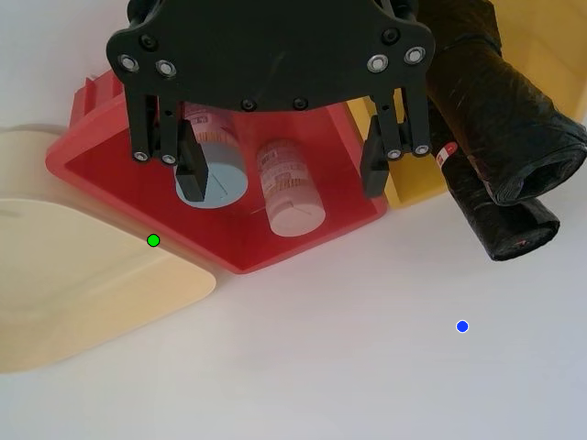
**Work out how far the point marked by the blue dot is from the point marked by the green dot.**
27.6 centimeters.

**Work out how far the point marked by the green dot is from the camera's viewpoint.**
31.4 centimeters.

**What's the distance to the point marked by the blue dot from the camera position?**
30.6 centimeters.

